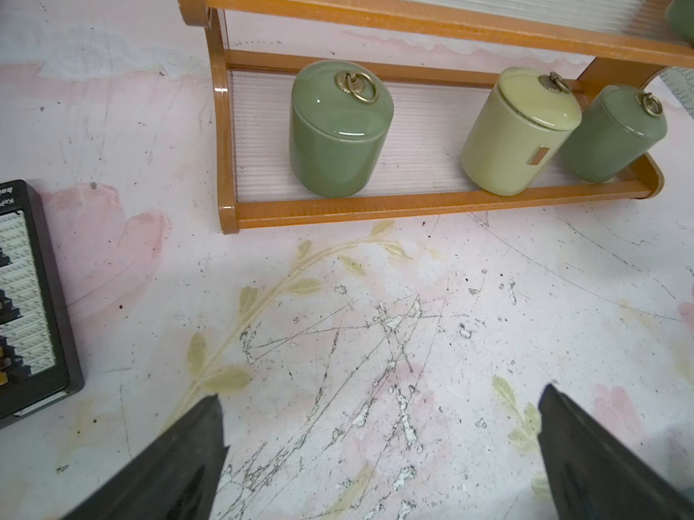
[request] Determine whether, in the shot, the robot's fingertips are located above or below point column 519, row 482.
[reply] Above
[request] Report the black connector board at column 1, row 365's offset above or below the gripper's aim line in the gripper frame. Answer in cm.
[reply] Down: 5.7 cm
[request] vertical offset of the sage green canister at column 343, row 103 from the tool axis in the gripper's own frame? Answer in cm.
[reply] Up: 5.8 cm
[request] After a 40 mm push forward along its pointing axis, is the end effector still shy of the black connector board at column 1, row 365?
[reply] Yes
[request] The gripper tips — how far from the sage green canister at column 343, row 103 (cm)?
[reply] About 18.3 cm
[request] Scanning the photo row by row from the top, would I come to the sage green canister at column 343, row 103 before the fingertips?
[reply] Yes
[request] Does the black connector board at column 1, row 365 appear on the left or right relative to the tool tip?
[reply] Left
